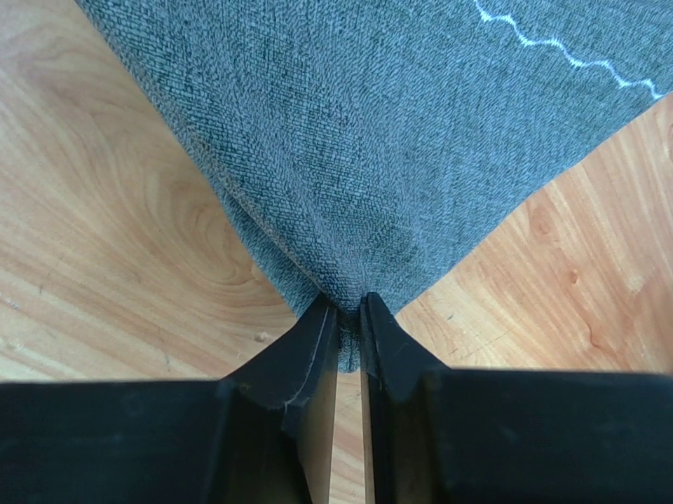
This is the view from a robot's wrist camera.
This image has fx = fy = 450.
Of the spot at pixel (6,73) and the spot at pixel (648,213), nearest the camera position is the spot at pixel (6,73).
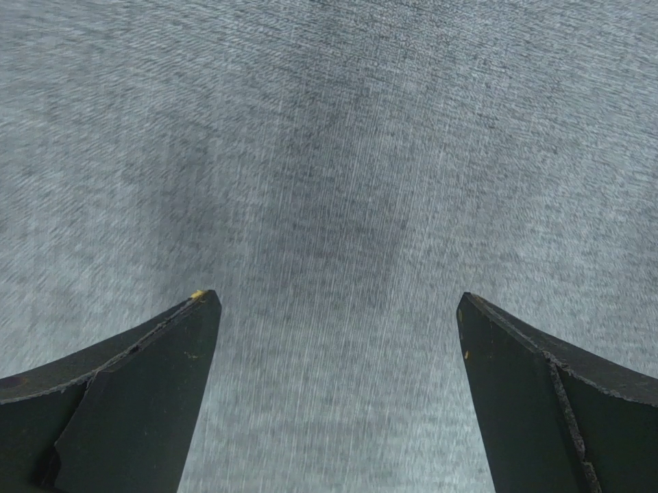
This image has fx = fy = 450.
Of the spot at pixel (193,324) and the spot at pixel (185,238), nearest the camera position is the spot at pixel (193,324).
